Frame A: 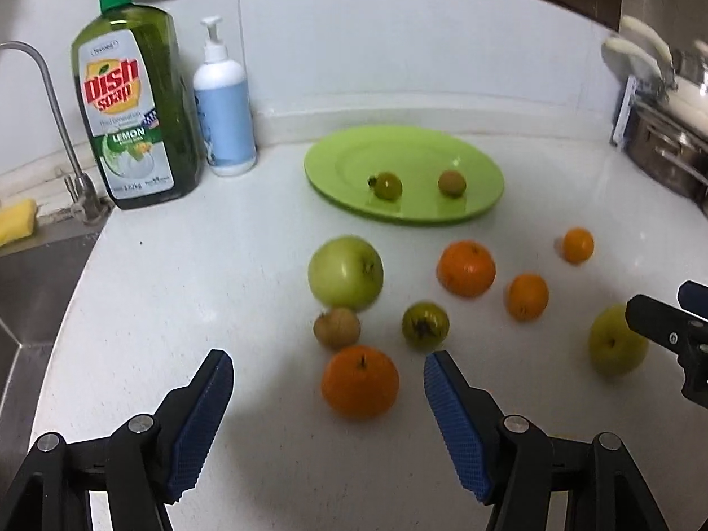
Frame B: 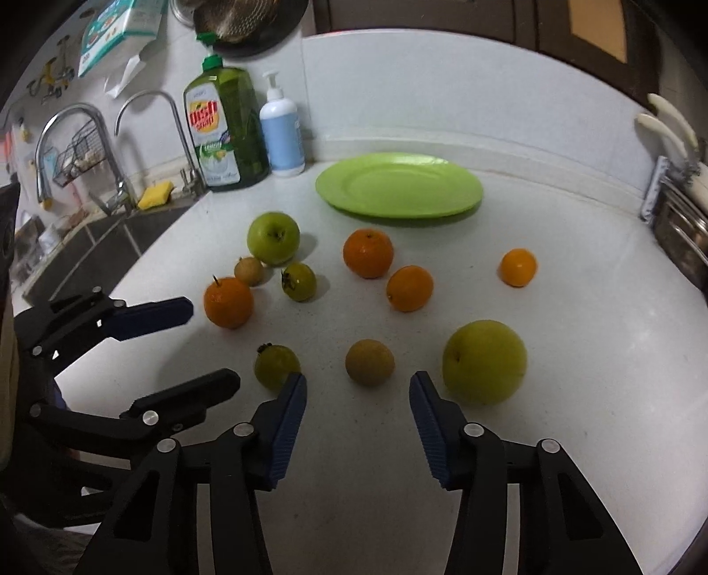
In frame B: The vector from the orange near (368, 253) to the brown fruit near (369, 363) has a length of 0.09 meters.
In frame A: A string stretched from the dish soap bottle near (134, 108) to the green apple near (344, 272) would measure 0.26 meters.
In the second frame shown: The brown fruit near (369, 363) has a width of 0.03 meters.
